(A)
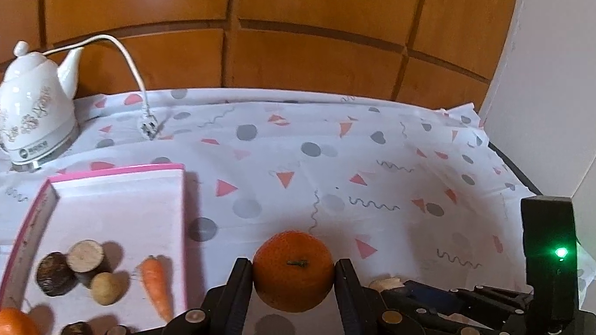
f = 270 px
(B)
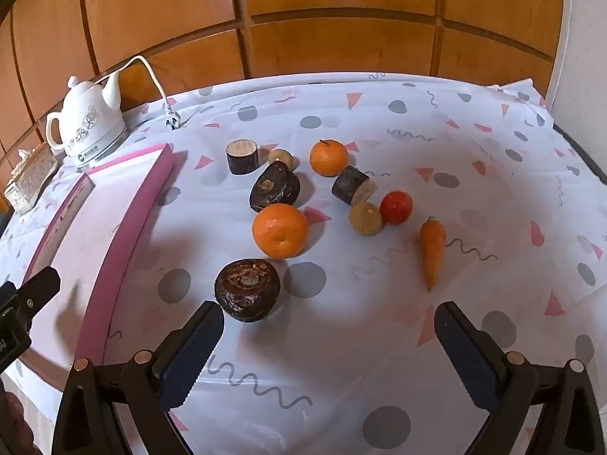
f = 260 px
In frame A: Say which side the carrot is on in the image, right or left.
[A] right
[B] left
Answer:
[B] left
